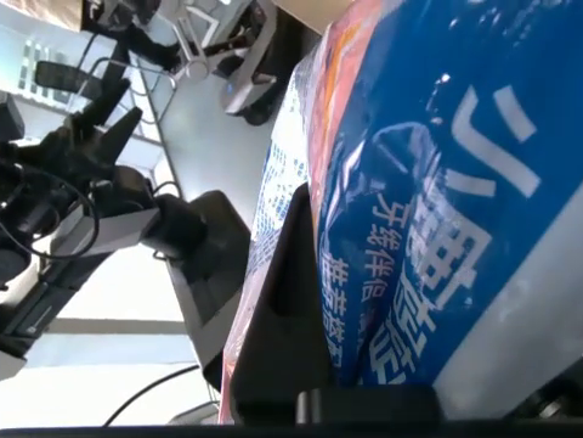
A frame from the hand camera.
<question>Let me check the distance from the surface at (142,49) to the surface at (196,190).</question>
<answer>4 ft.</answer>
<question>Let me check the distance from the surface at (259,78) to the surface at (289,258).</question>
<answer>6 ft.</answer>
<question>Let me check the distance from the surface at (69,241) to the surface at (158,90).</question>
<answer>11 ft.</answer>
<question>How far off is the surface at (259,78) from whoever took this picture?</question>
<answer>6 ft.</answer>
<question>Less than 0.73 ft from the camera: is that where the surface at (69,241) is? Return a boolean.</question>
<answer>False</answer>
<question>Report the depth value at the surface at (142,49).</question>
<answer>10 ft.</answer>
